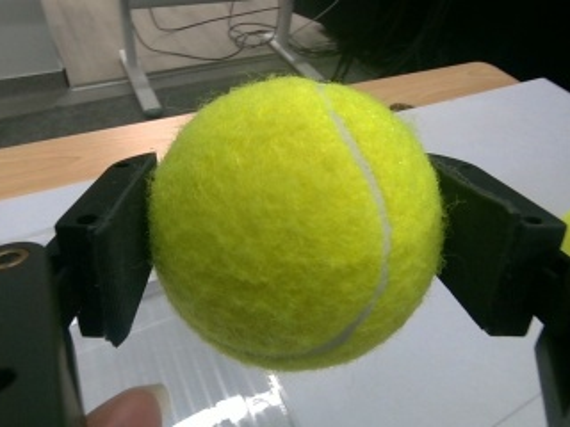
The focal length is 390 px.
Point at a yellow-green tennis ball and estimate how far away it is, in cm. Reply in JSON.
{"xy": [296, 209], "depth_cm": 7.4}
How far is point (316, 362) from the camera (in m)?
0.085
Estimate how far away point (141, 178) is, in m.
0.095
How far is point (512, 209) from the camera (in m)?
0.078
